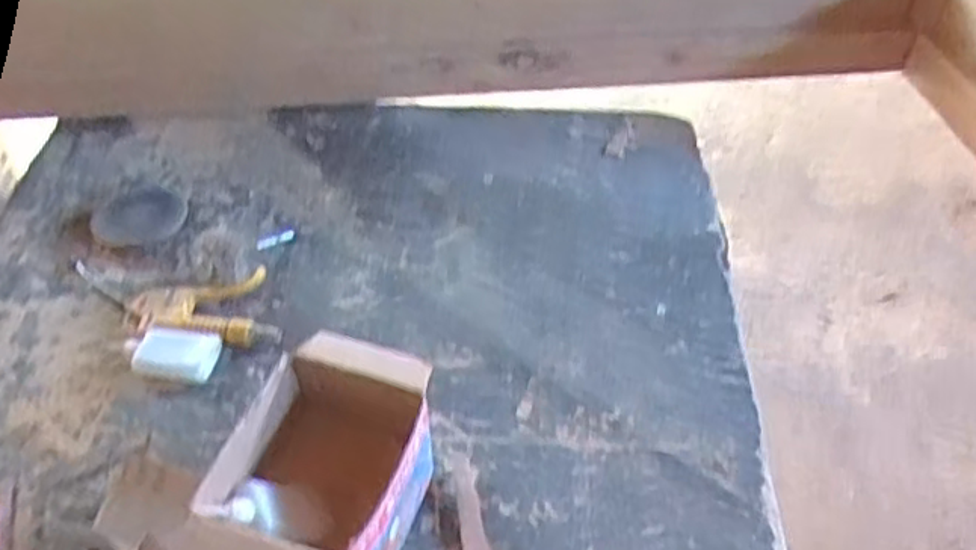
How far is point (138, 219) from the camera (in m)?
0.839
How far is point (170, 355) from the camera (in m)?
0.710
